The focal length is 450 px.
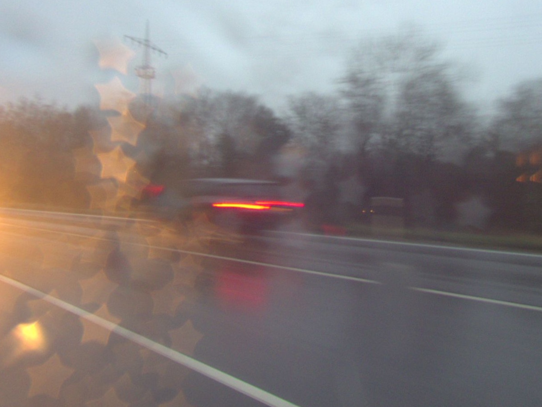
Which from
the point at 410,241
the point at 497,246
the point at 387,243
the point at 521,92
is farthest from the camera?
the point at 521,92

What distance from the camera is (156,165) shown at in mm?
31352

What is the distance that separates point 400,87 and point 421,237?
1673cm

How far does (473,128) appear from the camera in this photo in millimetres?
19926

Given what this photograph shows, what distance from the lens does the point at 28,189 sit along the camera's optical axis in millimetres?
46005

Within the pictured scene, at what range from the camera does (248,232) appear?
32.7ft

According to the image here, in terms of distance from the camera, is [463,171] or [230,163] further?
[230,163]

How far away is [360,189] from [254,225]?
511 inches

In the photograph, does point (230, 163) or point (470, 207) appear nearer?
point (470, 207)

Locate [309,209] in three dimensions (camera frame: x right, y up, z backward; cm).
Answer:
(87, -13, -993)

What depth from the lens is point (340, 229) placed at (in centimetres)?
1324

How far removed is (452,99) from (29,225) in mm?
18425

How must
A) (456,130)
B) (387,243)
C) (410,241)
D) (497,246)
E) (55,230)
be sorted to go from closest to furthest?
1. (497,246)
2. (410,241)
3. (387,243)
4. (55,230)
5. (456,130)

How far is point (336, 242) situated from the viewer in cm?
1028

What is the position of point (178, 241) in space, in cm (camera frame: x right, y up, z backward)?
(-228, -91, -1169)

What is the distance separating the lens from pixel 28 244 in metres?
11.5

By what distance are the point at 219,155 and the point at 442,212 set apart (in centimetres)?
1846

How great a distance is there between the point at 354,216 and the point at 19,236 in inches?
378

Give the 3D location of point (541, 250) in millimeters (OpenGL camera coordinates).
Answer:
(5215, -883, -8169)

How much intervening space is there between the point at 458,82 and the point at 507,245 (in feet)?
43.7

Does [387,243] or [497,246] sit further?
[387,243]

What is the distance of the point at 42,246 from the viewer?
10978 mm

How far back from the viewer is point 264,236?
9.73m
